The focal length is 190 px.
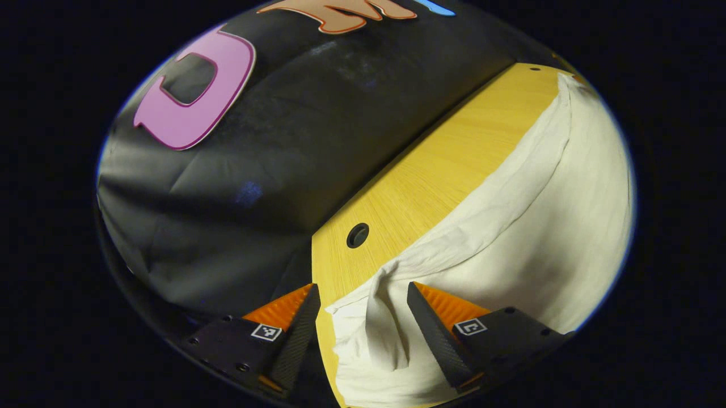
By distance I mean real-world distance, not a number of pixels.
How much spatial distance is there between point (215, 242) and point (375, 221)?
13.20 inches

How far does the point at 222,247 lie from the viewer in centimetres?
29.5

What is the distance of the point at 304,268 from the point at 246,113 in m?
0.399

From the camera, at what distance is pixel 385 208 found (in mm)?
300

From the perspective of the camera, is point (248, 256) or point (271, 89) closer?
point (271, 89)

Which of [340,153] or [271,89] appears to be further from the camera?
[340,153]

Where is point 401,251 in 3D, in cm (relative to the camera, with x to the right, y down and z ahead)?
(5.1, 6.5, 22.6)

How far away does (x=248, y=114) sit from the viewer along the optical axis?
21.6cm

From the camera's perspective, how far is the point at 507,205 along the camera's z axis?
0.136 metres

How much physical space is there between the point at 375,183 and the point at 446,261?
24.9 centimetres

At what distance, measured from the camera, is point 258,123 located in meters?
0.233

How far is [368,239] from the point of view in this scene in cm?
28.3

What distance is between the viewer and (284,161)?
29.1 cm

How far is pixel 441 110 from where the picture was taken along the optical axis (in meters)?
0.325

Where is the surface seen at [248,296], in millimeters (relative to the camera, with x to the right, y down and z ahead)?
(-282, 251, 336)

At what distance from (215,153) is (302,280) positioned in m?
0.374

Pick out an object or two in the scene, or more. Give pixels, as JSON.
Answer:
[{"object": "cream-white crinkled cotton trousers", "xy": [533, 238]}]

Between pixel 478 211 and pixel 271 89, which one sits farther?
pixel 271 89
